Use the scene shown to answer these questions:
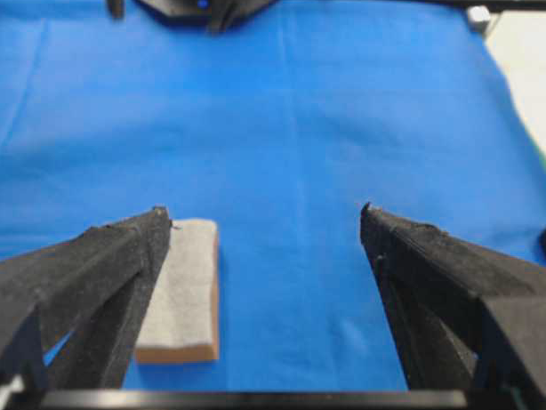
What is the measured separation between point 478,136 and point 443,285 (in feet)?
1.55

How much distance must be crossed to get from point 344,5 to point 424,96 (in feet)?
0.55

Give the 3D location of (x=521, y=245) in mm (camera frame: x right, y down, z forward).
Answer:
(204, 33, 468)

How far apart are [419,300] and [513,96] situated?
516mm

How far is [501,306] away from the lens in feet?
0.30

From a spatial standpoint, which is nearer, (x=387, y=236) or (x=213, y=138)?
(x=387, y=236)

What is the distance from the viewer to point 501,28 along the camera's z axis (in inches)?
25.88

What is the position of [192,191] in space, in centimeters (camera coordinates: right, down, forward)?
(-6.9, -1.1, 48.4)

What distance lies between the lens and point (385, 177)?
504mm

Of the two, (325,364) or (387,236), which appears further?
(325,364)

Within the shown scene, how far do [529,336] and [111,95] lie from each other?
514 millimetres

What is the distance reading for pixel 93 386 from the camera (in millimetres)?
122

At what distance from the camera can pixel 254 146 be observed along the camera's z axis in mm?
516

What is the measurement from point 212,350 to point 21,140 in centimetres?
27.3

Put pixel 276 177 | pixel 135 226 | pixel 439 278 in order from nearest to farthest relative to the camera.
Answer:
pixel 439 278 < pixel 135 226 < pixel 276 177

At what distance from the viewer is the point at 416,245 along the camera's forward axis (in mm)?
123

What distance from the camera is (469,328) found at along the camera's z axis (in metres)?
0.10

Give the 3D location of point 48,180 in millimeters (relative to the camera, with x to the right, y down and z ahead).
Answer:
(-193, -21, 480)

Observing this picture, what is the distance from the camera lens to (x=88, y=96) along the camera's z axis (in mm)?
543

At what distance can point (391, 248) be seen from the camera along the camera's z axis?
138mm

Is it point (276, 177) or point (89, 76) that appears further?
point (89, 76)

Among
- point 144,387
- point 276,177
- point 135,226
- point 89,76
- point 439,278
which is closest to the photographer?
point 439,278
